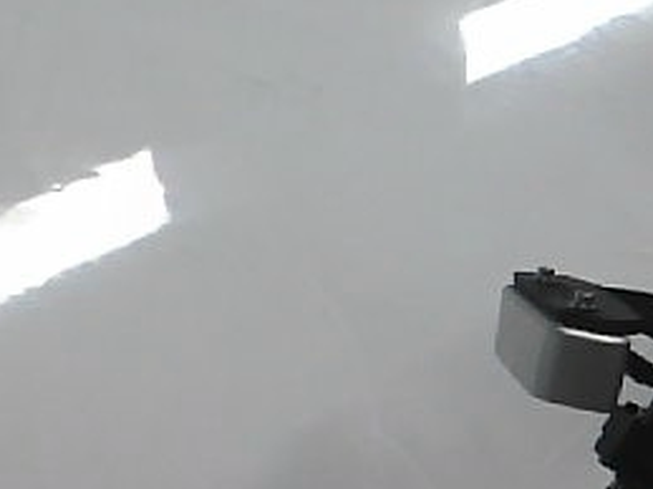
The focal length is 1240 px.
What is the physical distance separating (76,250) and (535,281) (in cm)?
19.7

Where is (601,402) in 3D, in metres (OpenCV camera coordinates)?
(0.082, 0.047, 0.379)

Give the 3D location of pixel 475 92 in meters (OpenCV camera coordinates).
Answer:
(0.076, -0.078, 0.640)

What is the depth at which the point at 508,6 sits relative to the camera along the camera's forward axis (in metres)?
0.684

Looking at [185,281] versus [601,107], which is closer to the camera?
[185,281]

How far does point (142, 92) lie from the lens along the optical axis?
563 mm

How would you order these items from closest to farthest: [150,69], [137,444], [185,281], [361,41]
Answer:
[137,444]
[185,281]
[150,69]
[361,41]

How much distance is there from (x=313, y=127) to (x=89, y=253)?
0.445 ft

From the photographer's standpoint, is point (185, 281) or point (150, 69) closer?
point (185, 281)

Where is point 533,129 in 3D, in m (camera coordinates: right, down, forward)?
(0.105, -0.058, 0.640)

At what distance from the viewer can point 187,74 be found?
579mm

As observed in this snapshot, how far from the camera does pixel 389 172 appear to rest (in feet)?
1.935

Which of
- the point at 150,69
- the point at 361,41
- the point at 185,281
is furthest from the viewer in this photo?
the point at 361,41

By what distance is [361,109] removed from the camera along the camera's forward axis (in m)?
0.605

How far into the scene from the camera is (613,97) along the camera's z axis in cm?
67.4

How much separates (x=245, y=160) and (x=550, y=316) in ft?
0.733

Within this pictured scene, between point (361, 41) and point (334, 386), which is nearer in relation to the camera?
point (334, 386)

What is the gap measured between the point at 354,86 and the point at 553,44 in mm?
133

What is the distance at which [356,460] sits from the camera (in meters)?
0.500

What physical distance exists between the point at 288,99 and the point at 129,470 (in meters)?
0.209

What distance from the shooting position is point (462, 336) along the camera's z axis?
21.74 inches

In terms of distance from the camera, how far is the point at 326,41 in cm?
62.2

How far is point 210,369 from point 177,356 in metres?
0.014
